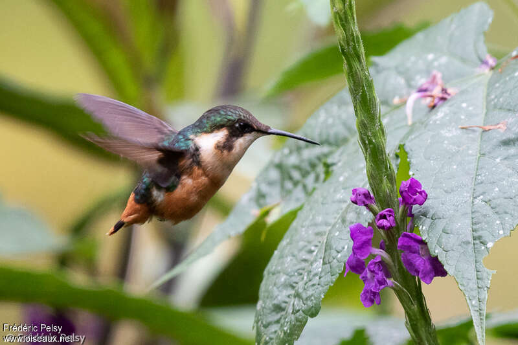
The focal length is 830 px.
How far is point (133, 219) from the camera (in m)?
0.299
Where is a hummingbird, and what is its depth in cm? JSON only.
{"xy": [175, 155], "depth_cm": 29.8}
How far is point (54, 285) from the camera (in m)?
0.360
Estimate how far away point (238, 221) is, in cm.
27.1
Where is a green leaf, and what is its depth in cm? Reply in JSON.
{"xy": [331, 203], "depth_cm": 23.4}
